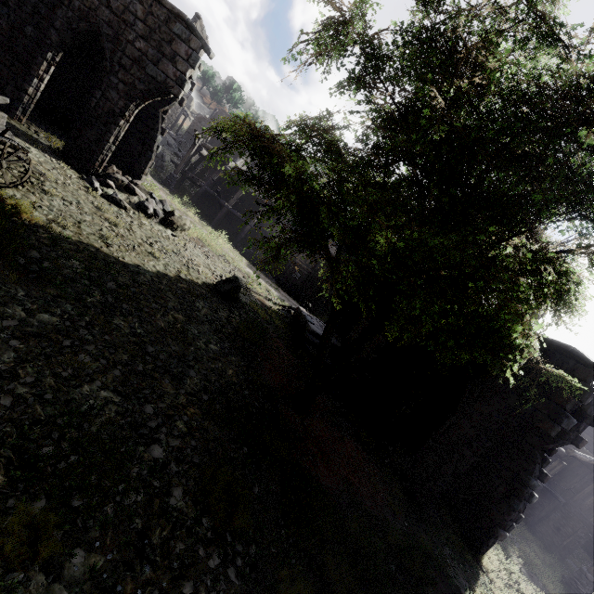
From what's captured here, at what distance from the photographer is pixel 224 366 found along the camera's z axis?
317 inches

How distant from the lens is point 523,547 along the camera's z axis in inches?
559

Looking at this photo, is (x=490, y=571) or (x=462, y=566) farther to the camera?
(x=490, y=571)

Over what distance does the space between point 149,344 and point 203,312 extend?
323 centimetres

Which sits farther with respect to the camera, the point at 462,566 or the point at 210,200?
the point at 210,200

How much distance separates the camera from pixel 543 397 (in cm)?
844

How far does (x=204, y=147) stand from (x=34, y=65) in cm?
1399

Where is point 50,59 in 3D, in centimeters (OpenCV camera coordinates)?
(-874, -841, 1054)

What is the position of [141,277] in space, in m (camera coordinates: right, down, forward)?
(-4.56, -0.59, 8.72)

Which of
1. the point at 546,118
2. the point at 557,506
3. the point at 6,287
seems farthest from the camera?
the point at 557,506

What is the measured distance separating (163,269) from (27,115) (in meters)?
7.96

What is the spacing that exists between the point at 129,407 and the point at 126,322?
2.35m

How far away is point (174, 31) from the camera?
10.7 meters

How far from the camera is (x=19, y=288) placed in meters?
5.36

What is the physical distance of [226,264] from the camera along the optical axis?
16406 mm

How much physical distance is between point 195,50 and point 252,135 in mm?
8049

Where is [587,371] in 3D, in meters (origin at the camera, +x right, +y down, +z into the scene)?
(7.78, 2.00, 7.97)

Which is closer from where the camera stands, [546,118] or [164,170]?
[546,118]

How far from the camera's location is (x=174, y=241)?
523 inches

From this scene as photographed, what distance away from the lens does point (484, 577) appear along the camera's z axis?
950 cm

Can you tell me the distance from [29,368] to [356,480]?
795cm

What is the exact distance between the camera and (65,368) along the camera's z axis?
472 centimetres

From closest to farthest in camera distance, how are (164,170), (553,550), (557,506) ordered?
(553,550), (557,506), (164,170)
